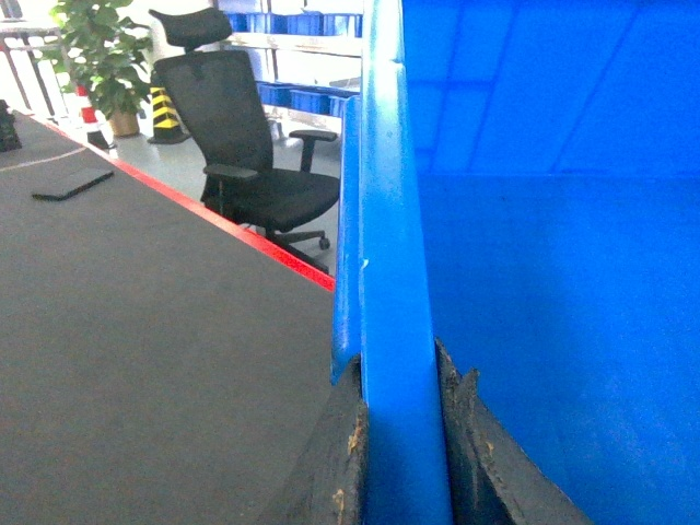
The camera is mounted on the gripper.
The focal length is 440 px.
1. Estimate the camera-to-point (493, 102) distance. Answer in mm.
277
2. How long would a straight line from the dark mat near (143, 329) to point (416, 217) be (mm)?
566
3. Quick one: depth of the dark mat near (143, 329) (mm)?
584
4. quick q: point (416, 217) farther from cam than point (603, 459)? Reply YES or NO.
NO
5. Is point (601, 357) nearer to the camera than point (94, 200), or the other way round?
point (601, 357)
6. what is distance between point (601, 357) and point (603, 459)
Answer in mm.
60
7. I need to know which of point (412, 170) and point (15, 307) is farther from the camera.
point (15, 307)
